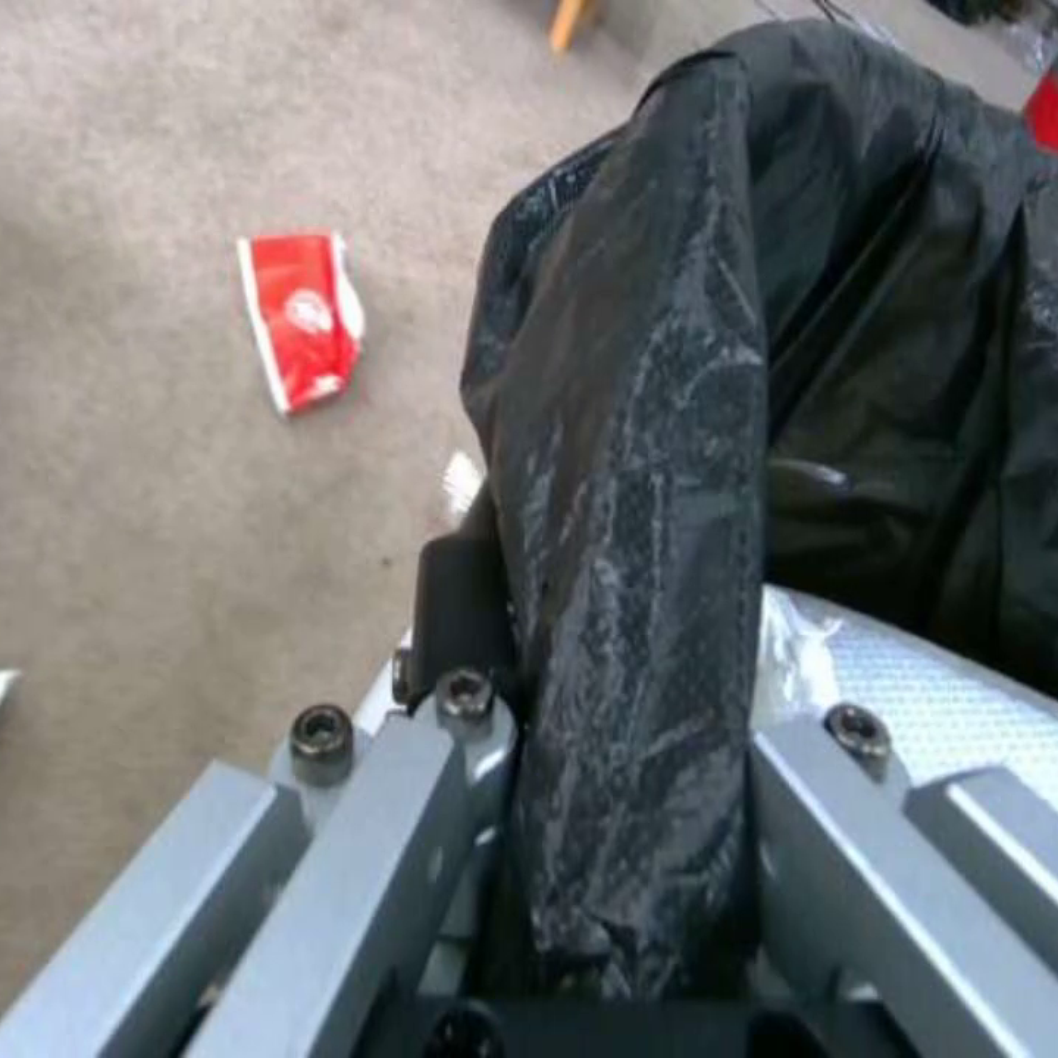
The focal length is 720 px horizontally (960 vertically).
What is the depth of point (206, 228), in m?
0.719
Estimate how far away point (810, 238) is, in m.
0.160
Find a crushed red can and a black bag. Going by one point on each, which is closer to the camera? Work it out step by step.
Crushed red can: pixel (303, 303), depth ≈ 67.9 cm
Black bag: pixel (817, 335), depth ≈ 17.5 cm
Depths: 17.5 < 67.9
Answer: black bag
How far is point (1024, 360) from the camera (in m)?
0.171
